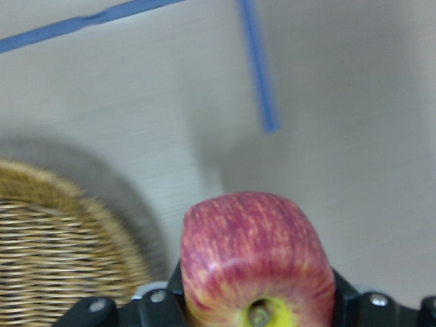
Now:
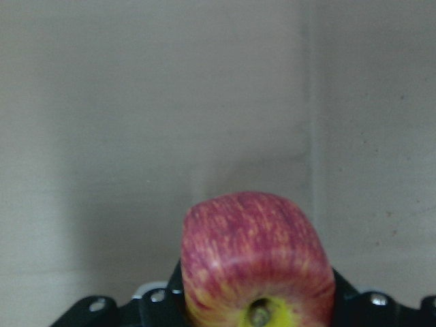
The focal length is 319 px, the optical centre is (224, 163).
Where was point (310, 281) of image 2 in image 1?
moved
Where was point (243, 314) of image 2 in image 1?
moved
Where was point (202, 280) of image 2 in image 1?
moved
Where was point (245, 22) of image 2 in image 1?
out of view
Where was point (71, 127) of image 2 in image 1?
[415, 114]
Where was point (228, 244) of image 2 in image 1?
moved
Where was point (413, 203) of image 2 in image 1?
out of view
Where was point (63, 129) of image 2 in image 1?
[409, 117]
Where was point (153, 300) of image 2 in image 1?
on the gripper
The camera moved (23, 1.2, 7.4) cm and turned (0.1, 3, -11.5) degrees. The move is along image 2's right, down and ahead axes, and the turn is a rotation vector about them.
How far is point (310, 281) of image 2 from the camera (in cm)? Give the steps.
Same point in image 1: it moved, so can't triangulate
Depth by eye ≈ 11.0 cm
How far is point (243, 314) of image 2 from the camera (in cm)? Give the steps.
Same point in image 1: it moved, so can't triangulate
Depth by eye ≈ 11.1 cm
